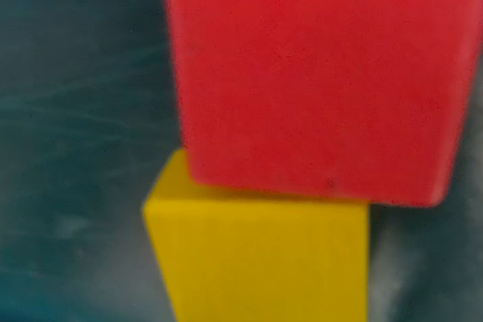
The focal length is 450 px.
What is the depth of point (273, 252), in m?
0.061
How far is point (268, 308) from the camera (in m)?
0.067
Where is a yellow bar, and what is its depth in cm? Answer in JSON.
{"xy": [261, 256], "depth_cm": 6.1}
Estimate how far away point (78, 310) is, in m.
0.092
